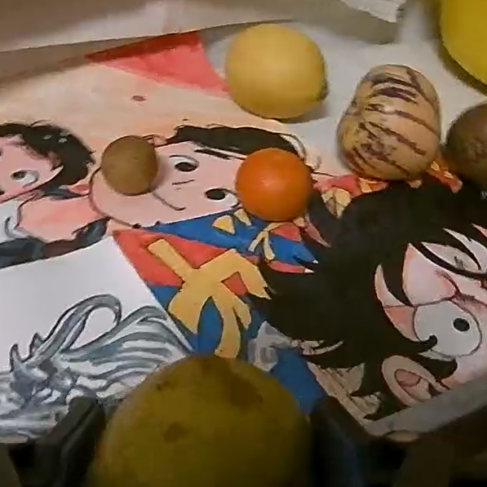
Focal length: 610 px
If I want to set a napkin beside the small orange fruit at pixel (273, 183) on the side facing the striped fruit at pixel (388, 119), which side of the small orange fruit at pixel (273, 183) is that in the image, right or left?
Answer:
right
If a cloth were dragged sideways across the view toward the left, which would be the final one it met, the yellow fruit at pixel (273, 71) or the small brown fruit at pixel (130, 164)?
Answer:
the small brown fruit
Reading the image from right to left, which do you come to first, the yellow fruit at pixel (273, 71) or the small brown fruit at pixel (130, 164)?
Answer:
the yellow fruit
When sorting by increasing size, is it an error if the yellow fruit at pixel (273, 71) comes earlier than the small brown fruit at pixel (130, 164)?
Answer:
yes
